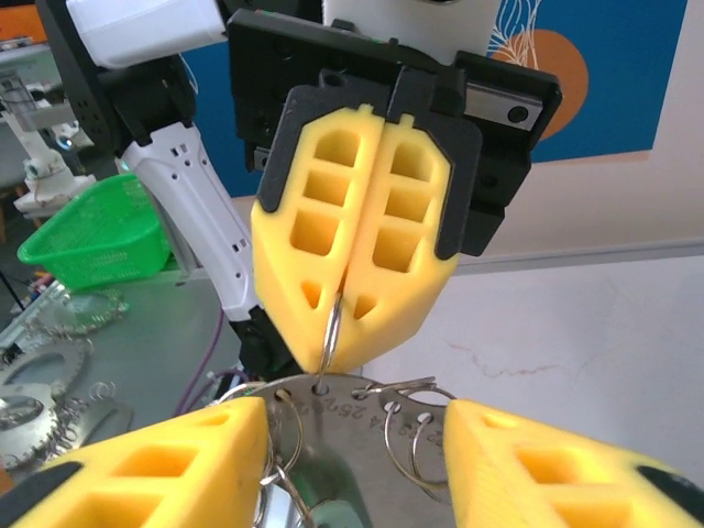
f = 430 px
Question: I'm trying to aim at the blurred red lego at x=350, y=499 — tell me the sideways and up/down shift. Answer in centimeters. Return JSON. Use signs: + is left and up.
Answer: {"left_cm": null, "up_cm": null}

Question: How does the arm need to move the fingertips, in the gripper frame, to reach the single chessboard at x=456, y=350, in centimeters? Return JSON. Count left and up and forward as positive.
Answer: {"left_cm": null, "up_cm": null, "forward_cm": null}

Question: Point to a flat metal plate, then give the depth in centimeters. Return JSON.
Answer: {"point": [352, 440], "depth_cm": 10.0}

